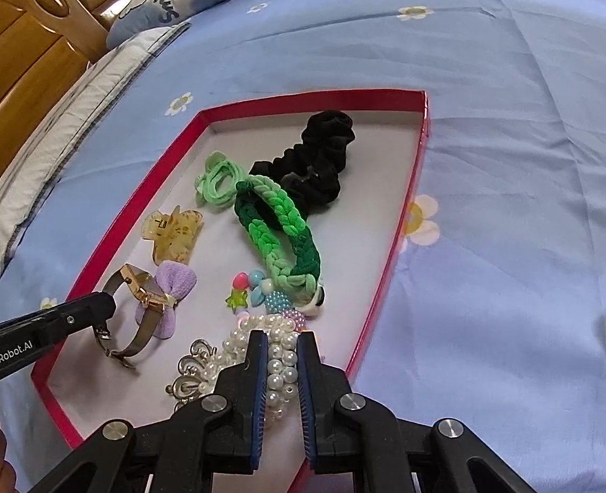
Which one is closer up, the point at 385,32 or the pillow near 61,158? The nearer one is the point at 385,32.
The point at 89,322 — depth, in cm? 16.5 centimeters or so.
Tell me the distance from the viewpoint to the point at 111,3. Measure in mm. Maybe 768 millimeters.
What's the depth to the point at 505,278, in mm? Around 134 millimeters.
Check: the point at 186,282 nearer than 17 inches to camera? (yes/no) Yes.
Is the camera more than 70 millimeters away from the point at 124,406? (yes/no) Yes.
